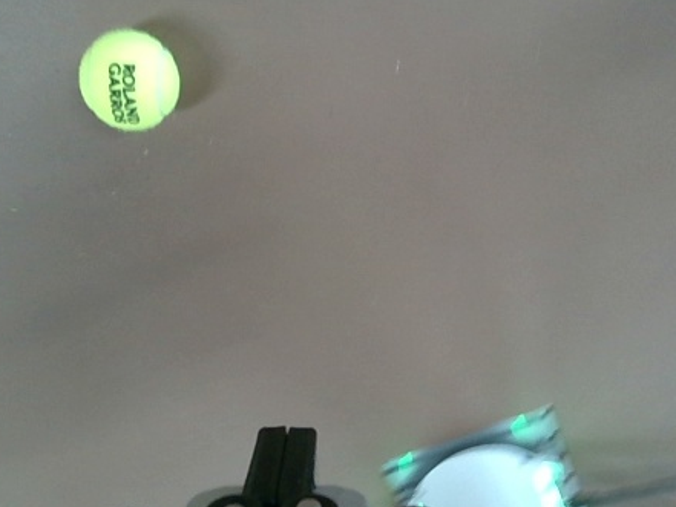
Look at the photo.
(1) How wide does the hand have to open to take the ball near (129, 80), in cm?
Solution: 6.7 cm
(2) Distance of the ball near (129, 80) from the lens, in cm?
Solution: 39.5 cm
